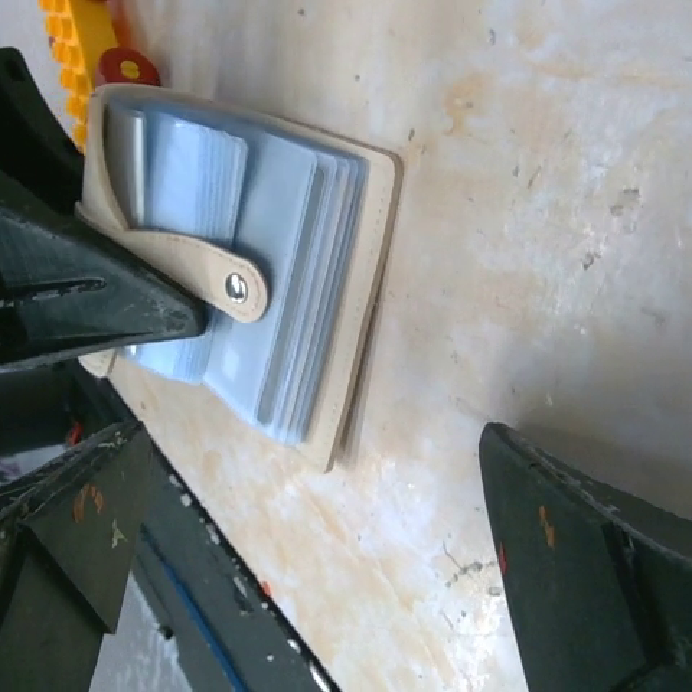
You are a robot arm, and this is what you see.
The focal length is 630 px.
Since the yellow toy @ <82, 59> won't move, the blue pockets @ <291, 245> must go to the left in the image to meet it.
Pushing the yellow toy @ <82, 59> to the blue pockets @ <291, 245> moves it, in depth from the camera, closer
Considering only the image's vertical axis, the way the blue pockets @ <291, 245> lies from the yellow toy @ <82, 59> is down.
